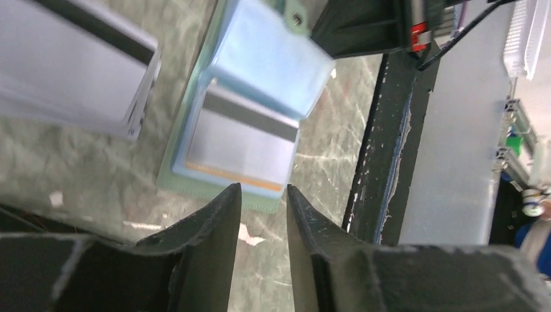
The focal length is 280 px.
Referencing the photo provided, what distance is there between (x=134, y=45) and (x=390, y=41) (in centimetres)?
17.8

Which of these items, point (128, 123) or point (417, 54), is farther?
point (417, 54)

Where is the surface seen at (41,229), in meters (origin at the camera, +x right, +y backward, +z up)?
(-0.121, -0.143, -0.037)

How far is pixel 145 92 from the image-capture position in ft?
0.56

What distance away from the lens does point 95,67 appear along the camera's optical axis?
150 millimetres

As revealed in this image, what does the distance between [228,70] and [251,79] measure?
0.059 feet

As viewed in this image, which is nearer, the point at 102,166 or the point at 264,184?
the point at 102,166

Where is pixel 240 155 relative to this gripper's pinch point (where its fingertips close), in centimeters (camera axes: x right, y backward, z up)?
(-1.9, -5.8, 1.9)

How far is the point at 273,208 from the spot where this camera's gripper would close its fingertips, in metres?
0.10

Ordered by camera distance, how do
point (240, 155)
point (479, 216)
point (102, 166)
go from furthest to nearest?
1. point (479, 216)
2. point (240, 155)
3. point (102, 166)

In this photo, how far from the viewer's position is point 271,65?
8.14 inches

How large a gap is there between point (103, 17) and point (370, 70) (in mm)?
264

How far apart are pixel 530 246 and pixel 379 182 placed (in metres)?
0.79

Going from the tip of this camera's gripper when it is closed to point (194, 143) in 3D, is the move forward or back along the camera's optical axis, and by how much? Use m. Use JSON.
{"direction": "forward", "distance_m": 0.037}

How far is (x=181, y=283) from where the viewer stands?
6.6 cm

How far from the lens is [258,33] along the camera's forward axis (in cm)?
19.5

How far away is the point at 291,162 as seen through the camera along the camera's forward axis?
0.782ft

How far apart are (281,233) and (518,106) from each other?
73.0 centimetres

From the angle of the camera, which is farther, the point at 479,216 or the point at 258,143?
the point at 479,216

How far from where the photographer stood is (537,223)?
0.83m

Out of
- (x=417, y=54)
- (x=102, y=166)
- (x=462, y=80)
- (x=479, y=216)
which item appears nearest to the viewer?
(x=102, y=166)

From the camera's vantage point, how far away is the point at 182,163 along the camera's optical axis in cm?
18.6

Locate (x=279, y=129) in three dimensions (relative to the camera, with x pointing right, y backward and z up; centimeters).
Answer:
(0.3, -22.7, 2.3)

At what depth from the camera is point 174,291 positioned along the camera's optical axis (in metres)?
0.06

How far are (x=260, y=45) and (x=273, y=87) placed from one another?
3.1cm

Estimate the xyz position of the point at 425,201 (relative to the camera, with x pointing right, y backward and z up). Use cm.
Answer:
(23.2, -43.0, -6.8)

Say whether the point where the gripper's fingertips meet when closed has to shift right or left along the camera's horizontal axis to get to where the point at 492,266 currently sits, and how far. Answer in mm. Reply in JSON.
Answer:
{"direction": "right", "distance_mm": 31}
